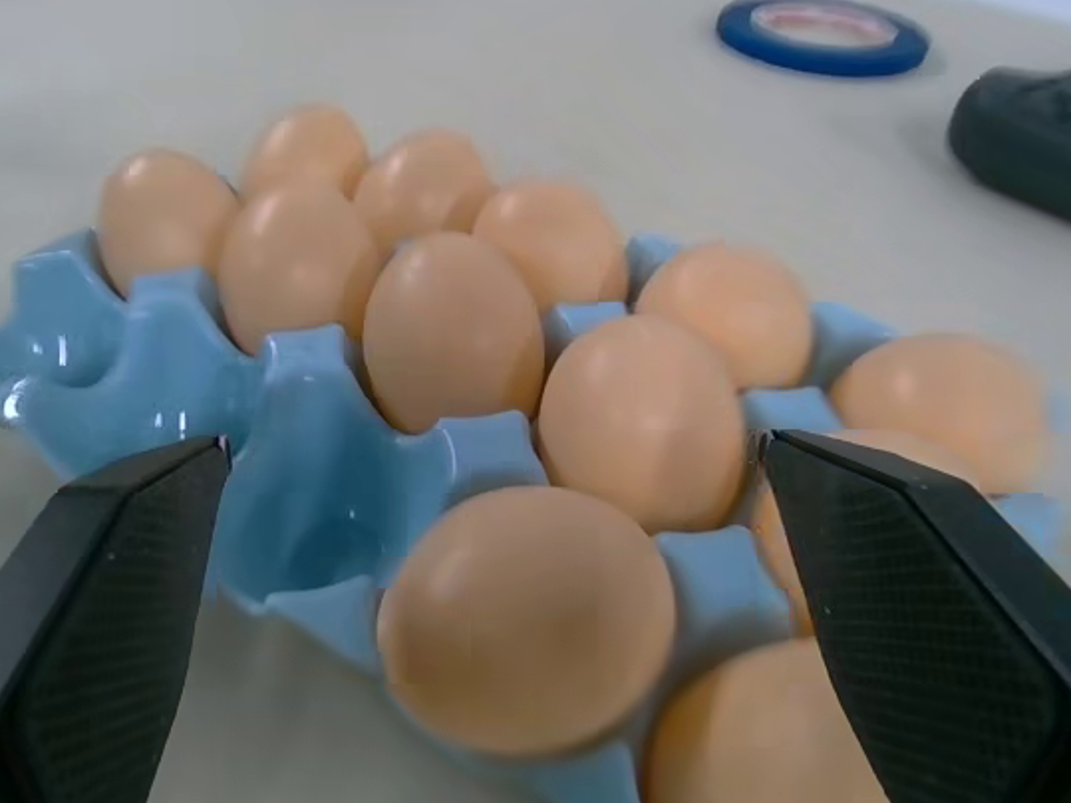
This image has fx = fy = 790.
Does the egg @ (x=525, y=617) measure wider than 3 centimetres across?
Yes.
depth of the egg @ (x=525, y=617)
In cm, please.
10.6 centimetres.
